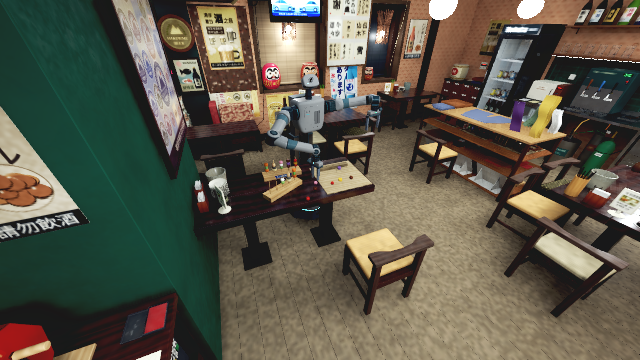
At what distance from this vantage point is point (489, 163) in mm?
3042

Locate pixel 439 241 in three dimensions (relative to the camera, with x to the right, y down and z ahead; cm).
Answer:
(126.2, 64.9, 240.6)

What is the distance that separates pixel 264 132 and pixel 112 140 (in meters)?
3.86

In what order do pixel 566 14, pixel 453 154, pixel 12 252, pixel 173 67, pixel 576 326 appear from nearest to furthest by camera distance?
pixel 12 252 < pixel 576 326 < pixel 453 154 < pixel 173 67 < pixel 566 14

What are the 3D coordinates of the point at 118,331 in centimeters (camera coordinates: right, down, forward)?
(-76.6, 57.6, 86.6)

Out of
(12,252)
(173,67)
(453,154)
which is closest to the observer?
(12,252)

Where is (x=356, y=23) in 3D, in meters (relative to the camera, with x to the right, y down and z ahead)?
(0.649, -2.783, 4.052)

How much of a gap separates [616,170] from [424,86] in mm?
3854

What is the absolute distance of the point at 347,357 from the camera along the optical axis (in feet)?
5.09

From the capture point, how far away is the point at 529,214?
85.85 inches

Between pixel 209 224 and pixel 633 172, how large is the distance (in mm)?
3780

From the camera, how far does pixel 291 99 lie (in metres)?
2.17

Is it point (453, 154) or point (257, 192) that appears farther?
point (453, 154)

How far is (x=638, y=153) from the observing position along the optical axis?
2.91 metres

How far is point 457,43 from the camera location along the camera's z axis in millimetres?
5113

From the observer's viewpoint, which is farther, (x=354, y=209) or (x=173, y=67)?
(x=173, y=67)

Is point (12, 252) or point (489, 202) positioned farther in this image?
point (489, 202)

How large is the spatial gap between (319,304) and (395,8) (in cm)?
519.9

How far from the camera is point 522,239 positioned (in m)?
2.44

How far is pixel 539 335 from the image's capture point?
1.67 metres

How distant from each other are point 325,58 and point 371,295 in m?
3.97

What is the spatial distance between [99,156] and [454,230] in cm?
291.5

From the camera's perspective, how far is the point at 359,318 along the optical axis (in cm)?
176.1
